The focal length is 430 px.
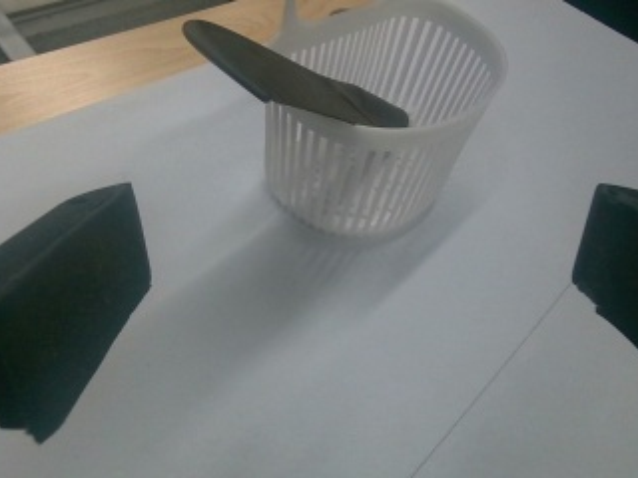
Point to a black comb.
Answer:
[292, 76]

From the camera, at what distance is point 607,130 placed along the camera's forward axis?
36.9 centimetres

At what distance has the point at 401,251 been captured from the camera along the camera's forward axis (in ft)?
0.86

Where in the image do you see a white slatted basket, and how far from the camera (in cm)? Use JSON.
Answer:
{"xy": [379, 130], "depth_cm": 18.2}

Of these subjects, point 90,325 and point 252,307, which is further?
point 252,307

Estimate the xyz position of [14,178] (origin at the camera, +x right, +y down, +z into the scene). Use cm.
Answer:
(-17.6, -3.5, 25.6)

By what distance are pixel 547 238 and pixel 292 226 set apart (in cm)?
17.3

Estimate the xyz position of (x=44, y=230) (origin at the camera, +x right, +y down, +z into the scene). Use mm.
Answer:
(-42, -1, 67)

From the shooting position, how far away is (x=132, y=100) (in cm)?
30.7

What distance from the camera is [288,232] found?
10.25 inches

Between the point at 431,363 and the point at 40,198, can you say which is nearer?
the point at 431,363

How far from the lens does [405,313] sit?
24.0 cm

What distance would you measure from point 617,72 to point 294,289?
42.1 cm

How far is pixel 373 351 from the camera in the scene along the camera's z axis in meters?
0.23

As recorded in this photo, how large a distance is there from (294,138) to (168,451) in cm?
15.2

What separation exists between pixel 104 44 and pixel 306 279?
285 millimetres

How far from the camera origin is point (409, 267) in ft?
0.85

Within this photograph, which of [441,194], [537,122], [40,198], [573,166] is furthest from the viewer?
[537,122]

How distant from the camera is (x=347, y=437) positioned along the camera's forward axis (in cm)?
19.9
